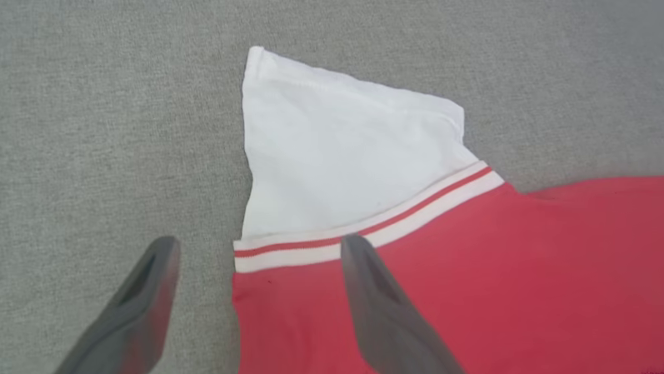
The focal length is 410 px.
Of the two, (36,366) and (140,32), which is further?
(140,32)

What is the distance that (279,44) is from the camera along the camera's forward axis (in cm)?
27.1

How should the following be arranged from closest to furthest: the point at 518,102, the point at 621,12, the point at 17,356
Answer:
the point at 17,356
the point at 518,102
the point at 621,12

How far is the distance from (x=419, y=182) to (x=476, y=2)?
17.3 cm

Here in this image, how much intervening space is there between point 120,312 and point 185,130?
0.173m

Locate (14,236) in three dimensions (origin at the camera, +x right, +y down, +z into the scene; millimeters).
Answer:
(-159, 24, 183)

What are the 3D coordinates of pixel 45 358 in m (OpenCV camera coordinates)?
(-0.136, 0.082, 0.172)

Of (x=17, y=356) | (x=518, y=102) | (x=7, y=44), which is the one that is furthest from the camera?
(x=518, y=102)

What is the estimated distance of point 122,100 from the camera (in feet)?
0.737

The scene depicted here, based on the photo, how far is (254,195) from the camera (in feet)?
0.740

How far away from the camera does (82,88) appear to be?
220 millimetres

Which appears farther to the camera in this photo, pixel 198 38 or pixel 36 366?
pixel 198 38

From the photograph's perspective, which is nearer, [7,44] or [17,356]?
[17,356]

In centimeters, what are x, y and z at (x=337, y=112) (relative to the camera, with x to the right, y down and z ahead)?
(0.3, -4.5, 25.9)

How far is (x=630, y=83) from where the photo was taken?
365mm

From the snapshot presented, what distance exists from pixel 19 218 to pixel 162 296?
161mm

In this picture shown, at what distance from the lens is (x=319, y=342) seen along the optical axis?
0.702 feet

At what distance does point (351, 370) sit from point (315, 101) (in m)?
0.157

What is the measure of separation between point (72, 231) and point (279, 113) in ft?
0.433

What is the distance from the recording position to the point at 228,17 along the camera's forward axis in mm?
267

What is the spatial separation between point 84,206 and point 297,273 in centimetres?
11.9

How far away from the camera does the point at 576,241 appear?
291 millimetres

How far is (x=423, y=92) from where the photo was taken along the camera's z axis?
29.1cm
